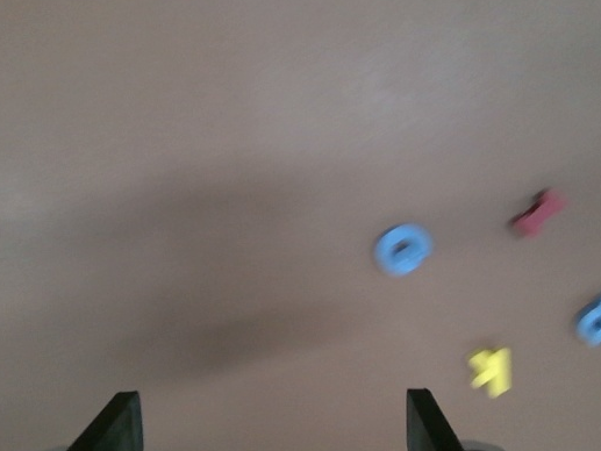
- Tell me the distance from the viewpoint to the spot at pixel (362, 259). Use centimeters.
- 30.7 cm
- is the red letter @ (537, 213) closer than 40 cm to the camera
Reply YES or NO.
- YES
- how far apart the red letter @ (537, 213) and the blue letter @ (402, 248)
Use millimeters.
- 94 mm
